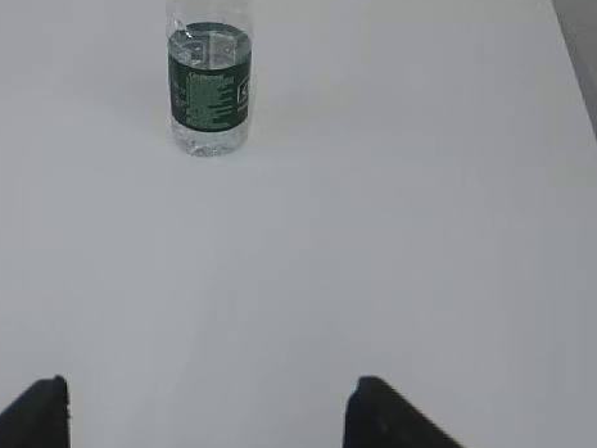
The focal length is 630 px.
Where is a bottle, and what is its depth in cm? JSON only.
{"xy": [208, 13], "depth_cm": 40.5}
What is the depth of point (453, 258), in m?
0.430
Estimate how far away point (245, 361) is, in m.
0.380
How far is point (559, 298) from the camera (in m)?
0.410
